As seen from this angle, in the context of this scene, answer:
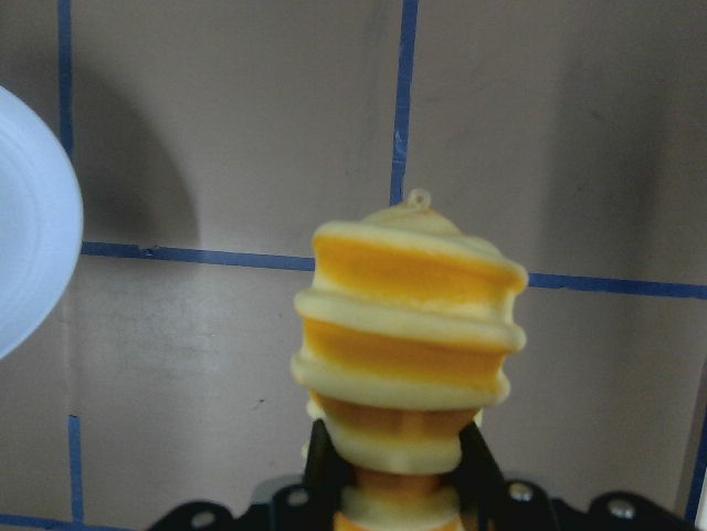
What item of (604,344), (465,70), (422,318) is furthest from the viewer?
(604,344)

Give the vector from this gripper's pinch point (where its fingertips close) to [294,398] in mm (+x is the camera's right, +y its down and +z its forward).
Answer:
(-59, 45, 235)

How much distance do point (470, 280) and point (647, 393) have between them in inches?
12.31

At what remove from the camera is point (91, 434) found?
414mm

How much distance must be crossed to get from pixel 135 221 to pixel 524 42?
0.301 m

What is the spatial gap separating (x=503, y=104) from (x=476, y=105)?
0.018 metres

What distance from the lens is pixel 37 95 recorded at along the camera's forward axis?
372mm

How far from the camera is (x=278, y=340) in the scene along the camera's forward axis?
38.8 cm

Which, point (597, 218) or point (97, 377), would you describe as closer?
point (597, 218)

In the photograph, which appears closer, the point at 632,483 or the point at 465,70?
the point at 465,70

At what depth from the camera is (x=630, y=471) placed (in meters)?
0.383

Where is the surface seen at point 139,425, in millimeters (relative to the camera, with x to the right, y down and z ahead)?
(-172, 127, 409)

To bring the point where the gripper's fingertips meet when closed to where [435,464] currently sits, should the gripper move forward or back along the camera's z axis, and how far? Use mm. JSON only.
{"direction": "back", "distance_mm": 29}

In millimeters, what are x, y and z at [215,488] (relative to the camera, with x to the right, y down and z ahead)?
(-113, 179, 413)

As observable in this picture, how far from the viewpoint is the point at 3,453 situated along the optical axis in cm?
42.4

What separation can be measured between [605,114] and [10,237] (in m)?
0.435

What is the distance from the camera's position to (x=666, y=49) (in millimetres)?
333

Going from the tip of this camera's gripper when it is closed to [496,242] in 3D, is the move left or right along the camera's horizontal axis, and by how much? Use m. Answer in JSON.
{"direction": "right", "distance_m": 0.088}

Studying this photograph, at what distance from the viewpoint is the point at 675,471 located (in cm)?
38.0

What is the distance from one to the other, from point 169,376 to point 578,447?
31.5 centimetres

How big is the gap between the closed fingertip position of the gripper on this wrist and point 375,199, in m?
0.230

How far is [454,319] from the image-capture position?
0.133 m

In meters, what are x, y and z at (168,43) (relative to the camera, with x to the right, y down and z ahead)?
(-0.131, -0.155, 0.358)

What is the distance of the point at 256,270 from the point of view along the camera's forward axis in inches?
14.97

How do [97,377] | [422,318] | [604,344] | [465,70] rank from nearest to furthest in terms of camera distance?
[422,318]
[465,70]
[604,344]
[97,377]

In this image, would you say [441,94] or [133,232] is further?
[133,232]

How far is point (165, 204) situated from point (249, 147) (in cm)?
7.6
